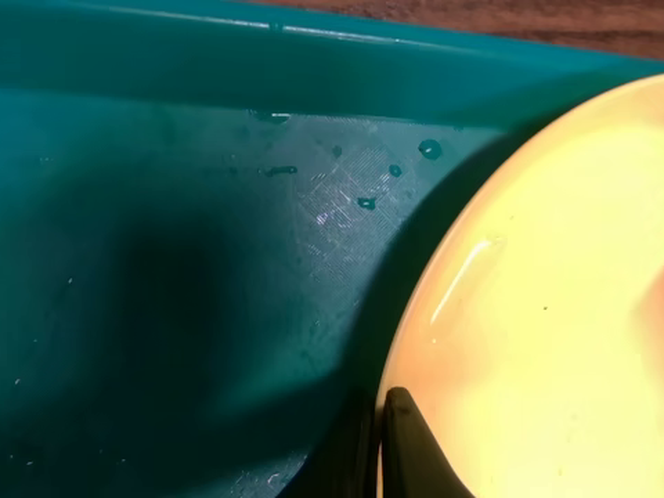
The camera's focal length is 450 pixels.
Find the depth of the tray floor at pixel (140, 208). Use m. 0.097 m from the camera.
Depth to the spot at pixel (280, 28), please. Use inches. I'd estimate 3.4 in.
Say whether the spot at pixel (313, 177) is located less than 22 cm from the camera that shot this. Yes.
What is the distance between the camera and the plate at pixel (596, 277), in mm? It's about 111 mm away.
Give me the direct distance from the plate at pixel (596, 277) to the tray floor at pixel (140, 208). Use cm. Close to 11.1 cm.
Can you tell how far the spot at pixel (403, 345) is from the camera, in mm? It's about 101 mm away.
